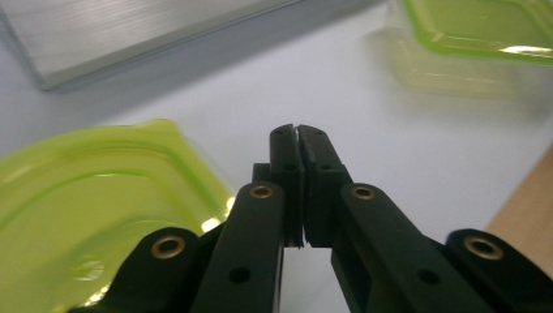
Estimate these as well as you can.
the surface at 491,179 z distance from camera = 215mm
camera-to-surface at 441,201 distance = 198mm
lidded yellow-green plastic box in frame = yes
shallow yellow-green plastic container in frame = yes
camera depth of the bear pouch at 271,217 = not found
